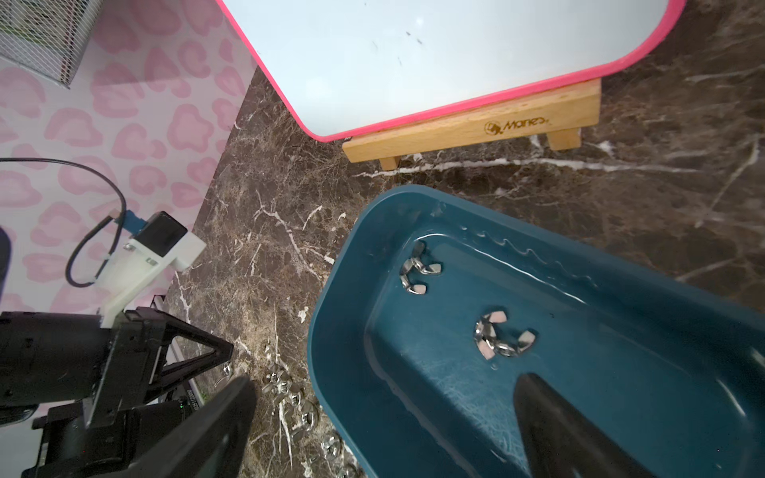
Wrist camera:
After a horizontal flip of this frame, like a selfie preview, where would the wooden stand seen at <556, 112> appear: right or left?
Left.
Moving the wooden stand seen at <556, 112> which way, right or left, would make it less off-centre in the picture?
Left.
